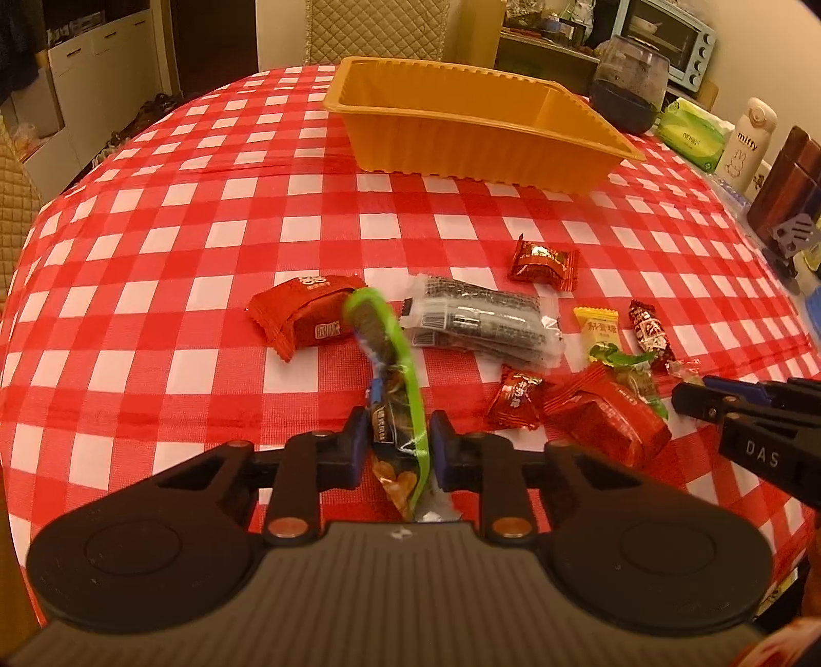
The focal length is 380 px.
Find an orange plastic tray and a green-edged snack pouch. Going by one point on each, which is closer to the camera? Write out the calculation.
Orange plastic tray: at (414, 116), depth ≈ 24.5 cm
Green-edged snack pouch: at (397, 411), depth ≈ 13.4 cm
Compare the depths: 13.4 < 24.5
Closer to the camera: green-edged snack pouch
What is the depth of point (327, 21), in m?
0.852
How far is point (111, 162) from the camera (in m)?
0.307
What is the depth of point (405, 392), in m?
0.138
